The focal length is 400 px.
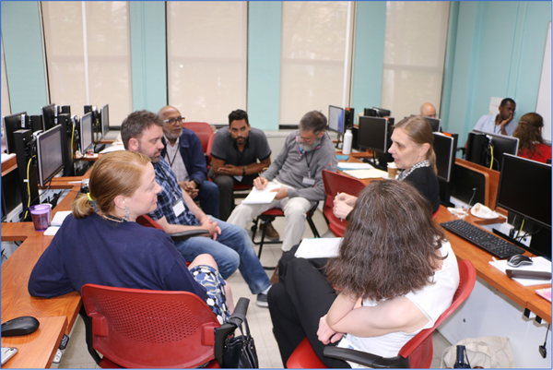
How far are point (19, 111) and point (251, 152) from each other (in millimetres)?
3697

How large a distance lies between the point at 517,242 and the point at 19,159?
9.18 feet

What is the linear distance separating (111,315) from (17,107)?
5368mm

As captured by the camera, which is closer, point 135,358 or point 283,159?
point 135,358

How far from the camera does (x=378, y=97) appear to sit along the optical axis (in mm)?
6578

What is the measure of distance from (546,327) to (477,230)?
57 cm

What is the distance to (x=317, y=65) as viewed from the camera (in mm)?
6316

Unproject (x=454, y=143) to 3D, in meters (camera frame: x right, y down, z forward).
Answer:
(1.31, -0.31, 2.96)

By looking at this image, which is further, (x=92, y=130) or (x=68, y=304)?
(x=92, y=130)

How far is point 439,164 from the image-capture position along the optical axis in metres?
3.10

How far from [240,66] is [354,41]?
184 centimetres

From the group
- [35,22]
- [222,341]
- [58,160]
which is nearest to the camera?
[222,341]

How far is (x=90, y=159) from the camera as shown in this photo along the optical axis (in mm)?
4008

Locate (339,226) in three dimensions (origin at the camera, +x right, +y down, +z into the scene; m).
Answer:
(0.45, 0.30, 2.87)

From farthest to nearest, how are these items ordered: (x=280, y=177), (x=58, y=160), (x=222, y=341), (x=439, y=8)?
(x=439, y=8)
(x=280, y=177)
(x=58, y=160)
(x=222, y=341)

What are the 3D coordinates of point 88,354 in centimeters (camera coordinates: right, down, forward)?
(-105, 94, 223)

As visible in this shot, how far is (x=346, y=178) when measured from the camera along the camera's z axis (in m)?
2.68

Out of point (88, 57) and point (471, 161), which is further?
point (88, 57)

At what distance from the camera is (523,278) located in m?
1.77

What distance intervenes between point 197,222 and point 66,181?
1.34 meters

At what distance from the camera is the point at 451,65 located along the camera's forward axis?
680cm

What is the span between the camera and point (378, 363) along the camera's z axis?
130 cm

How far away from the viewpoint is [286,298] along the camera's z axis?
1741 millimetres
